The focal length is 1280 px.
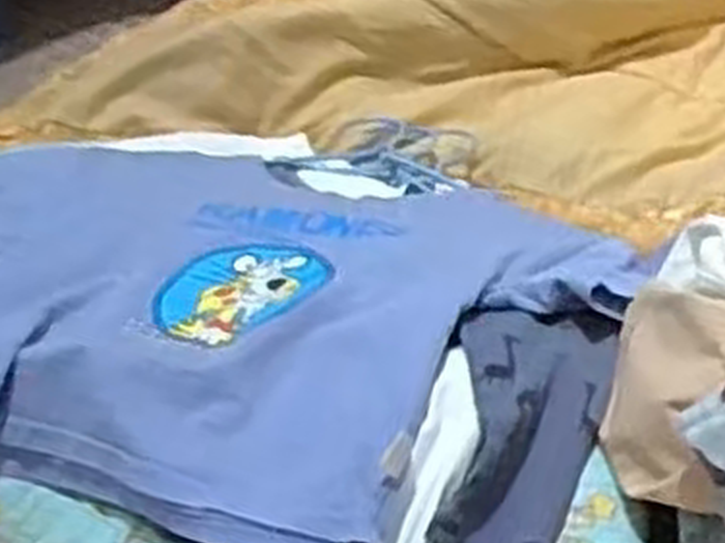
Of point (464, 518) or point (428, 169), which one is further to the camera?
point (428, 169)

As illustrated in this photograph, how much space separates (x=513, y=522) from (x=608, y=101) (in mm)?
567

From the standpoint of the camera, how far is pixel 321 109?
1.058 meters

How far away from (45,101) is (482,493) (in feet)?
2.032

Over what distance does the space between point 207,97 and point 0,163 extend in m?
0.219

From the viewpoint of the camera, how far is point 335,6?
1042 millimetres

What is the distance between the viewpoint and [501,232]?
75.1cm

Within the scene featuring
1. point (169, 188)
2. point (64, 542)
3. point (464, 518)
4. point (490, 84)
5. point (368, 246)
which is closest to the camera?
point (464, 518)

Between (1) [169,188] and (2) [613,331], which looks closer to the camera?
(2) [613,331]

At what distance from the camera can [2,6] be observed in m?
1.472

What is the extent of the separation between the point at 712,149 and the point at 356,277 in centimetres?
36.6

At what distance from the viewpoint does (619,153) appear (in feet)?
3.240

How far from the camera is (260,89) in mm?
1038

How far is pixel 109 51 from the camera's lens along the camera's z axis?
3.721 ft

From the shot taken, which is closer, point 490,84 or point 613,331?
point 613,331

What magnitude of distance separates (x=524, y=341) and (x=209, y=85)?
0.517 meters

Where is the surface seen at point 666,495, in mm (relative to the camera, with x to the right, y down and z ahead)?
(135, 99, 561)

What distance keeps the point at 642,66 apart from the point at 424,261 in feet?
1.577

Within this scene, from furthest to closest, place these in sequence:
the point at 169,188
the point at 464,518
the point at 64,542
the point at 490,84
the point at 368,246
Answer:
the point at 490,84, the point at 169,188, the point at 368,246, the point at 64,542, the point at 464,518

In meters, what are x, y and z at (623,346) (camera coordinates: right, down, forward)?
(0.131, 0.038, 0.637)

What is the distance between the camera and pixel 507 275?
705mm

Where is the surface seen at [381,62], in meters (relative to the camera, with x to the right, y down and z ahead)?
(0.016, -0.174, 1.069)

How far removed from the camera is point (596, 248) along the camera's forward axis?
2.505 feet
